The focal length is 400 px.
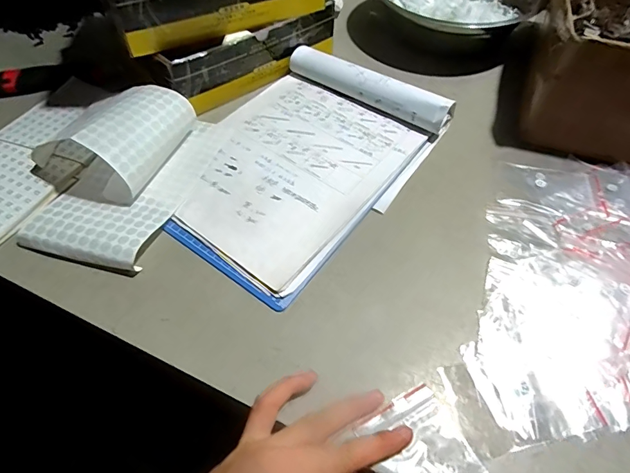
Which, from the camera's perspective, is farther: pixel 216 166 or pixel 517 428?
pixel 216 166

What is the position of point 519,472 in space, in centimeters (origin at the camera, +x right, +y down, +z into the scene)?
(14.3, 16.5, 28.3)

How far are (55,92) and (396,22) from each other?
0.476m

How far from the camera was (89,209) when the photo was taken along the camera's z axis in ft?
1.306

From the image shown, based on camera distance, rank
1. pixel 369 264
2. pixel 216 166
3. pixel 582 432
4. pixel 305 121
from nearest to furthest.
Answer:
pixel 582 432 < pixel 369 264 < pixel 216 166 < pixel 305 121

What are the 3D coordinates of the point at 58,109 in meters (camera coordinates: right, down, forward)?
(-0.311, -0.154, 0.492)

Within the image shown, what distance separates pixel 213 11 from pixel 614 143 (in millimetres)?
467

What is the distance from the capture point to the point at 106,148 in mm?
381

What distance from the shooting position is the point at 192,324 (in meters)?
0.342

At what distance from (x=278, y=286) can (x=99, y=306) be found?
156mm

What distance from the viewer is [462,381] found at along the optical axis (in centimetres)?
32.2

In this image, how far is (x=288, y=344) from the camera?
336mm

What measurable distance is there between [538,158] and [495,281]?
0.625 feet

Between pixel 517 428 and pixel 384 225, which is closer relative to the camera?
pixel 517 428

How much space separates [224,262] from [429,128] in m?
0.280

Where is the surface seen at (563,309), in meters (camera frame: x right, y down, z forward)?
(0.216, 0.063, 0.351)

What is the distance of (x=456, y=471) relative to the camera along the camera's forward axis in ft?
0.934

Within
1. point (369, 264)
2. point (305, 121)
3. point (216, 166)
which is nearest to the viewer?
point (369, 264)

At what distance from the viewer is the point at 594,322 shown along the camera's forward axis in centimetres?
34.5

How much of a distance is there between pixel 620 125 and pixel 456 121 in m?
0.169

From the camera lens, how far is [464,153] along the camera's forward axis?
473 millimetres

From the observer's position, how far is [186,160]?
45.1cm

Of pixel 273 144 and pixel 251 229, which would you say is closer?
pixel 251 229
